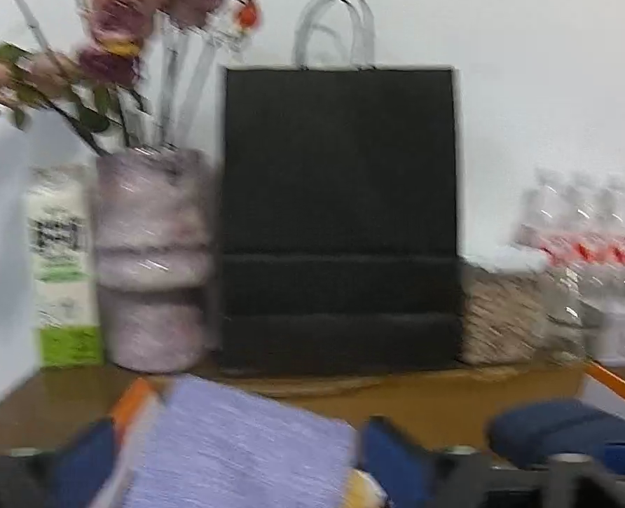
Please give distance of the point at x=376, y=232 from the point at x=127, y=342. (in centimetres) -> 29.6 cm
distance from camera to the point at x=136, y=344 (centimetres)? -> 54.5 cm
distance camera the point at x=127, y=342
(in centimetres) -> 54.9 cm
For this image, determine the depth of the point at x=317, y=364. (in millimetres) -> 550 mm
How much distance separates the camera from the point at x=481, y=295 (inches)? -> 22.1 in
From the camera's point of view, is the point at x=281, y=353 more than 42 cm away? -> Yes
